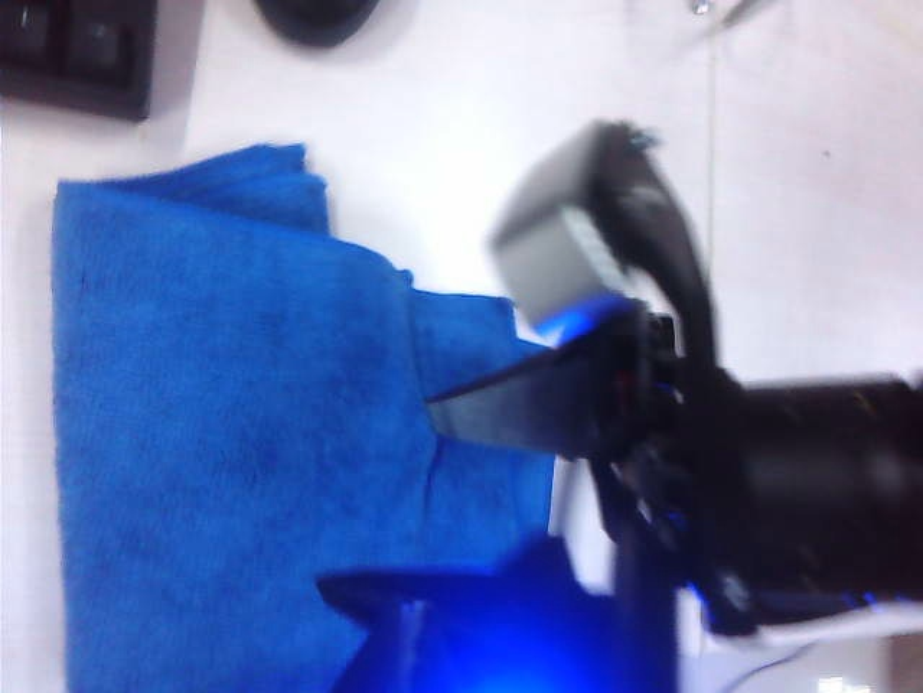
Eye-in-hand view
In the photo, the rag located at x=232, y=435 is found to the left of the gripper.
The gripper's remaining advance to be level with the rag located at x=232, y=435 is 113 mm.
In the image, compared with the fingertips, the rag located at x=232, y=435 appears higher.
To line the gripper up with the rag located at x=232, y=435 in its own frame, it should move 72 mm to the left and 53 mm down.
